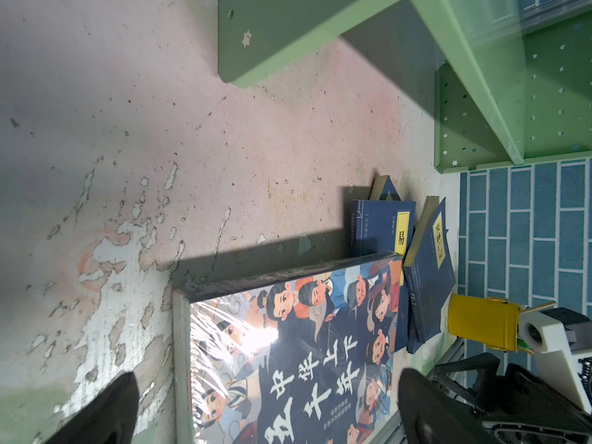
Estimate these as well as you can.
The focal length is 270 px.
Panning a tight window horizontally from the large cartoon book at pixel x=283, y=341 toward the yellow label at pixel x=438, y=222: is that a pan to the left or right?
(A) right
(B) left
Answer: A
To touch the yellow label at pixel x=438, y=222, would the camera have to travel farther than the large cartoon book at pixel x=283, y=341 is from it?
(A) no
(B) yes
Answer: B
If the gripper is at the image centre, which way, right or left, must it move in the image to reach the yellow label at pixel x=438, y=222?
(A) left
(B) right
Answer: B
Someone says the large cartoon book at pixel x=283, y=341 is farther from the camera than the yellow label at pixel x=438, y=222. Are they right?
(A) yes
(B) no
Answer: B
